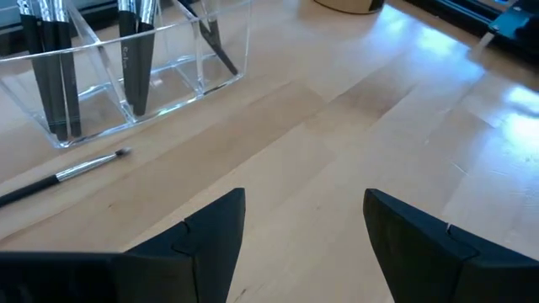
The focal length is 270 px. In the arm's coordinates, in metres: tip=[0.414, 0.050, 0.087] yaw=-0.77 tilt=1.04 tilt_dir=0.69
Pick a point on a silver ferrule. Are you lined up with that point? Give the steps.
Silver ferrule: at (94, 163)
Spot straight below the gripper: (262, 268)
Gap right in the image ~ -0.128 m
Gap up in the image ~ 0.069 m
Image right, in the arm's axes = (cos(yaw), sin(yaw)) = (cos(-0.77), sin(-0.77)) = (0.718, -0.696)
Image up, in the arm's axes = (-sin(yaw), cos(yaw)) = (0.696, 0.718)
Move = gap right * image right + gap up * image up = -0.128 * (0.718, -0.696) + 0.069 * (0.696, 0.718) = (-0.044, 0.139) m
Target = tip + move = (0.414, 0.050) + (-0.044, 0.139) = (0.370, 0.189) m
Length of the move = sqrt((-0.044)**2 + 0.139**2) = 0.146 m
Lined up (within 0.02 m)? 0.146 >= 0.02, so no
